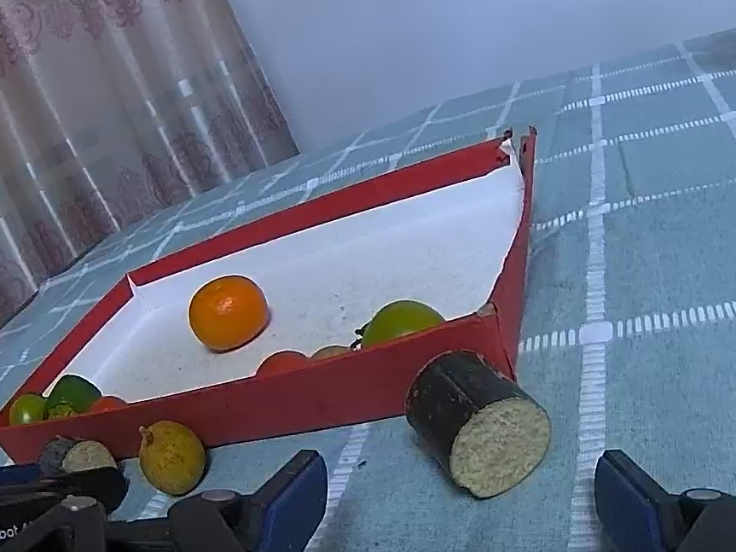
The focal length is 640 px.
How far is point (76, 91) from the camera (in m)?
1.018
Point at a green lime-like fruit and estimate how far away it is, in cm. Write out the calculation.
Position in the image: (405, 316)
Edges: (356, 332), (432, 308)
Apparent size = √((432 − 356)² + (332 − 308)²) = 80 px
Real size ≈ 3.0 cm
Depth = focal length × real size ÷ apparent size = 640 × 3.0 ÷ 80 = 24.0 cm
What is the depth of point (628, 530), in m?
0.109
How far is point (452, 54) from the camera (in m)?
1.171
